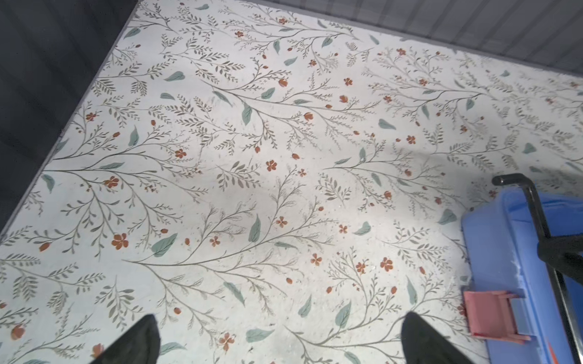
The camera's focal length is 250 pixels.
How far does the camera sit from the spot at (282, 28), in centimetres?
47.7 centimetres
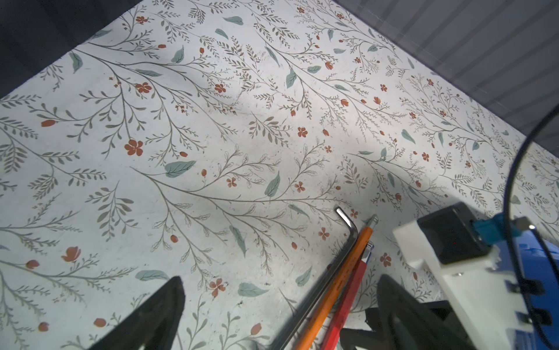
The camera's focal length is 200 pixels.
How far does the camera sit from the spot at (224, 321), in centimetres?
18.9 centimetres
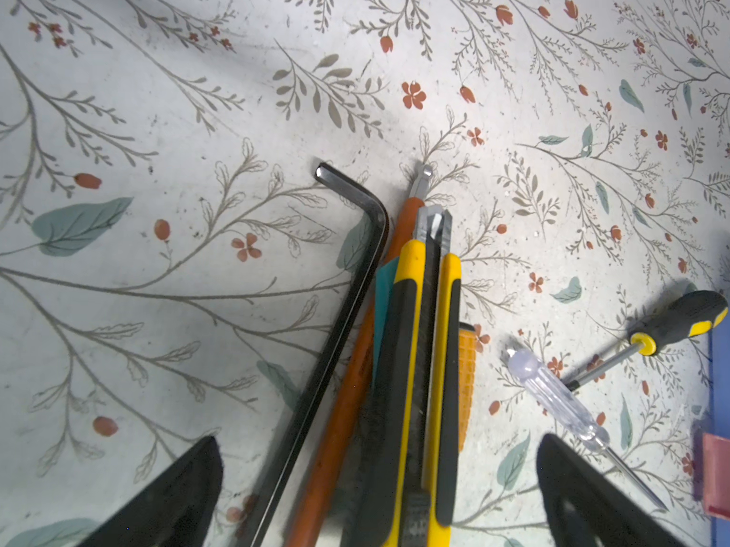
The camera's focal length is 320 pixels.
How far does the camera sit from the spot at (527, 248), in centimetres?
19.9 centimetres
